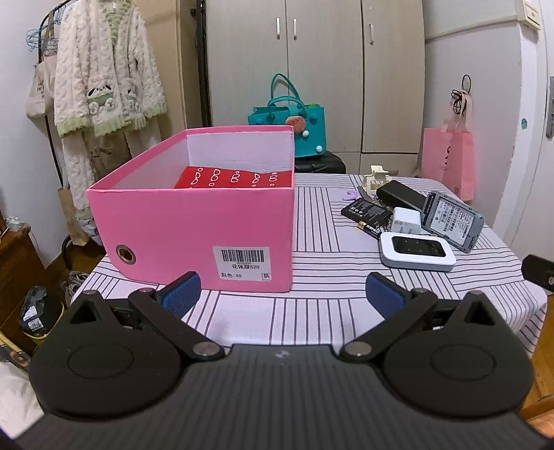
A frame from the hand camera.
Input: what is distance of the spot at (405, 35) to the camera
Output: That's 939 mm.
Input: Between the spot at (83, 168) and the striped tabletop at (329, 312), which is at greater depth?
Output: the spot at (83, 168)
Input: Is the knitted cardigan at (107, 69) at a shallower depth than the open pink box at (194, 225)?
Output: no
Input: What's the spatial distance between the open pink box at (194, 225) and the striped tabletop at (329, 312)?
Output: Roughly 145 mm.
